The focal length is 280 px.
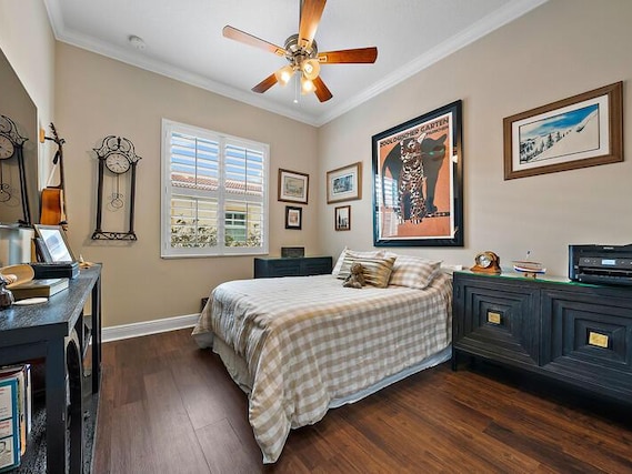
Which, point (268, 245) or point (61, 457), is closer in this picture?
point (61, 457)

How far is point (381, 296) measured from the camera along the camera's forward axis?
2.15 metres

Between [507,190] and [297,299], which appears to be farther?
[507,190]

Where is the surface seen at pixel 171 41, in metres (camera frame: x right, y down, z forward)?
(-1.49, -2.01, 2.82)

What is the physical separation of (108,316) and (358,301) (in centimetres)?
268

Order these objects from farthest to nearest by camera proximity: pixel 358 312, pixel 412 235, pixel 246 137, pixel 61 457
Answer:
pixel 246 137
pixel 412 235
pixel 358 312
pixel 61 457

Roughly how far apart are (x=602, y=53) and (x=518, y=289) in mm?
1777

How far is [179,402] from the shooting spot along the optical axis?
1.82m

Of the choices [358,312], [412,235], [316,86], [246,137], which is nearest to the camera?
[358,312]

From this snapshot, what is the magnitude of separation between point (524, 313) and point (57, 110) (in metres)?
4.45

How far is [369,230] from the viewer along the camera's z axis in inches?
146

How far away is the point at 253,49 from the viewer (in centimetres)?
291

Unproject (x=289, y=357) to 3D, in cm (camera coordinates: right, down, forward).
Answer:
(-15, 69, 156)

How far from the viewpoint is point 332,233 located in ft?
14.1

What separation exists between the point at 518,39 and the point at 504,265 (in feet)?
6.43

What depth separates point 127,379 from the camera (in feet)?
6.90

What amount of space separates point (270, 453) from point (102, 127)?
3.39 m

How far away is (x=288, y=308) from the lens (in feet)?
5.78

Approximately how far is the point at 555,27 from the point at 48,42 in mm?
4249

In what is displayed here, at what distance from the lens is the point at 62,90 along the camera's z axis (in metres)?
2.70

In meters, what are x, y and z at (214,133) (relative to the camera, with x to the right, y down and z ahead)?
(-1.31, -1.34, 3.55)

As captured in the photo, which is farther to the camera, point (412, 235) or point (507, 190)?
point (412, 235)

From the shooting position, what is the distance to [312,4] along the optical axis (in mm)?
1843
